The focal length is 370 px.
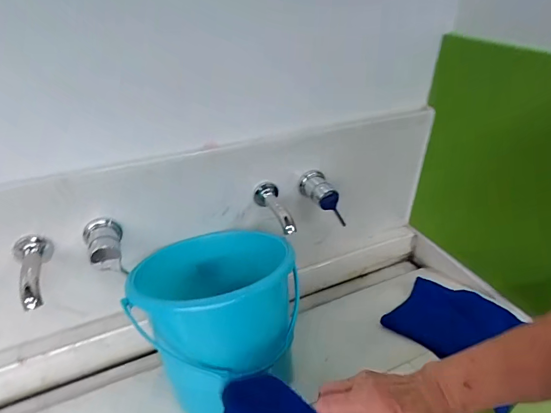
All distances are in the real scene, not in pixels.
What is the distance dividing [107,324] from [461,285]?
0.753m

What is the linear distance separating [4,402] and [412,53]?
96.9 centimetres

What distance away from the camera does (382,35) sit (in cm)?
54.3

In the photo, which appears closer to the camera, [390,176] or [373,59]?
[373,59]

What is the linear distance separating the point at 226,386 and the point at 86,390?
37.2 centimetres

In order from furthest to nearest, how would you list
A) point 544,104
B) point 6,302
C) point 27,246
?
point 544,104, point 6,302, point 27,246

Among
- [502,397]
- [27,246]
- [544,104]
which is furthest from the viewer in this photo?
[544,104]

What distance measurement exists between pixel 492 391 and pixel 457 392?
35mm

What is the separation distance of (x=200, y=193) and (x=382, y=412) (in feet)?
1.545

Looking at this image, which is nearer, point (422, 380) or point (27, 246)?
point (422, 380)

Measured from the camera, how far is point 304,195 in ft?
2.482

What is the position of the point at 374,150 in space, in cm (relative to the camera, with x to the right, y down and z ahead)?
(21.5, -12.2, 79.5)

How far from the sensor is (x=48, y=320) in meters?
0.648

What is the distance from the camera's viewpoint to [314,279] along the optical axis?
33.86 inches

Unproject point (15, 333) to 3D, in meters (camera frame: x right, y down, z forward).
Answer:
(-0.451, 0.221, 0.635)

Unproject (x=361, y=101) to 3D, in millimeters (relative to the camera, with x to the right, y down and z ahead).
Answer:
(187, -228, 795)

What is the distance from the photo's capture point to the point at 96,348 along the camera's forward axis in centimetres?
68.2

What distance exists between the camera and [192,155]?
24.91 inches

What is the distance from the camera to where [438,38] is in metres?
0.753

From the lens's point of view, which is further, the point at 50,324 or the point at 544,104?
the point at 544,104

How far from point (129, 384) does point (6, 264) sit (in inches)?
11.76

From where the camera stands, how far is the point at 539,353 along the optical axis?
1.250 feet

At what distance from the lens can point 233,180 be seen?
695mm
